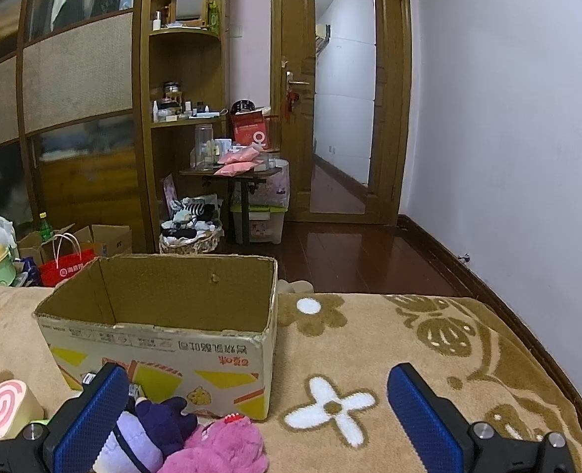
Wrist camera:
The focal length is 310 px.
How far off is the open cardboard box at x=165, y=345 from whoever took this picture? [metres] Leave out the unit.
Answer: 0.223
I'd like to know which is nearer the camera: the small cluttered table at x=248, y=175 or the purple plush at x=145, y=438.
Answer: purple plush
Order the spot at pixel x=176, y=431 and the pink bear plush at x=204, y=469 by distance to the camera: which is closest?
Answer: pink bear plush at x=204, y=469
Which is farther out, the spot at pixel x=232, y=472 or the spot at pixel x=266, y=160?
Answer: spot at pixel x=266, y=160
Farther one, the spot at pixel x=11, y=203 or the spot at pixel x=373, y=74?
Answer: spot at pixel x=373, y=74
Say the depth of the spot at pixel x=72, y=78. [metres] Leave out the unit.
Answer: 1.014
